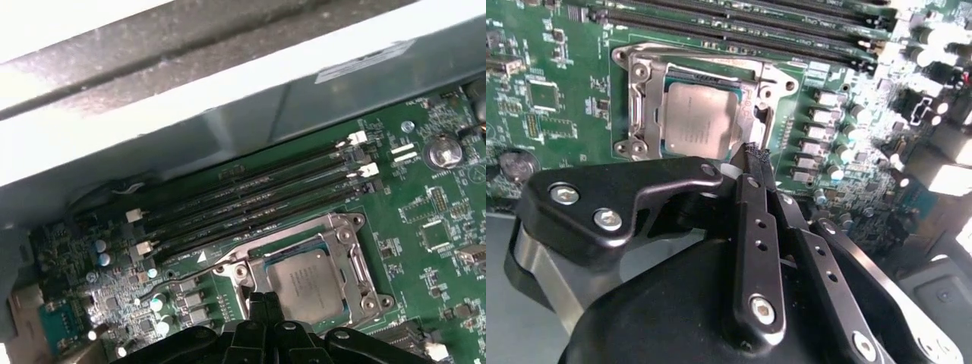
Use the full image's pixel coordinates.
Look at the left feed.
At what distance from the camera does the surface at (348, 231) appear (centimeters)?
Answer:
18.7 cm
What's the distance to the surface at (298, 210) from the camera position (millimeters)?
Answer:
193 mm
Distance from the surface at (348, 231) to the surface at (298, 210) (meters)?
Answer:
0.034 m
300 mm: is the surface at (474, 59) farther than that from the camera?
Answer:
no
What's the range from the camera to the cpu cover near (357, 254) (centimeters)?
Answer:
18.8 cm
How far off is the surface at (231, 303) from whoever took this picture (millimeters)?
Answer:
194 mm
